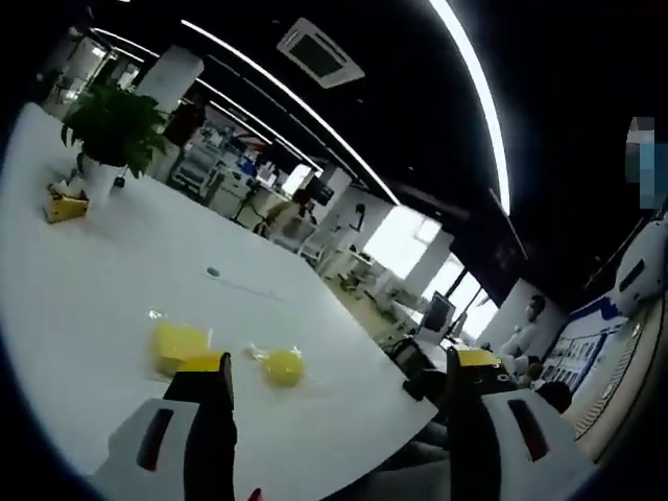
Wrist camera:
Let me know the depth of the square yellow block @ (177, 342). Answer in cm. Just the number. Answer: 24.9
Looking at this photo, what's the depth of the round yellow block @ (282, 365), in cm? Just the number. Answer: 38.9
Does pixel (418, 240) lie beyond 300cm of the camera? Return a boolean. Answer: true
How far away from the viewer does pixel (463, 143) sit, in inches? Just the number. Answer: 92.3
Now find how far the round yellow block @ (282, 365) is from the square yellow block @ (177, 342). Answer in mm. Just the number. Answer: 212
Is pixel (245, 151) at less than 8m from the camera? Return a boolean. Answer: true
